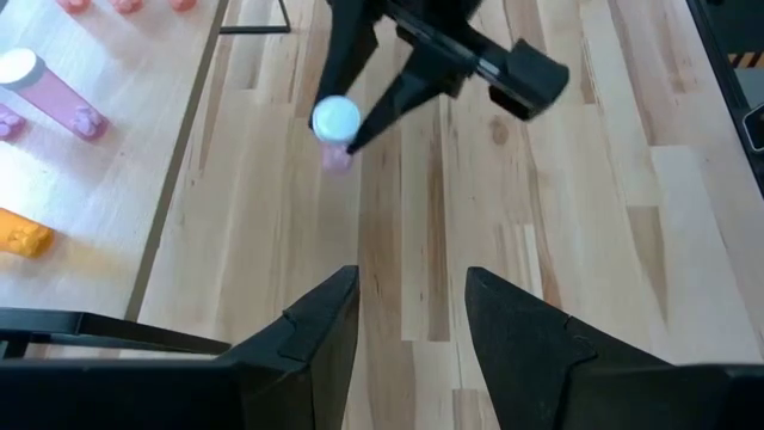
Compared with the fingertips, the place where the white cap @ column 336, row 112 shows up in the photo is higher.
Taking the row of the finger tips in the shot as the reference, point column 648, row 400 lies below it.
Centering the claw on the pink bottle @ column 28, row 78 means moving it 225 mm left and 56 mm up.
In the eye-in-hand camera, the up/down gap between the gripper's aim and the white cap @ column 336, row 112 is 37 mm up.
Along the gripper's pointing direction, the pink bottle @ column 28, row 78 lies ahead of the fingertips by 148 mm.
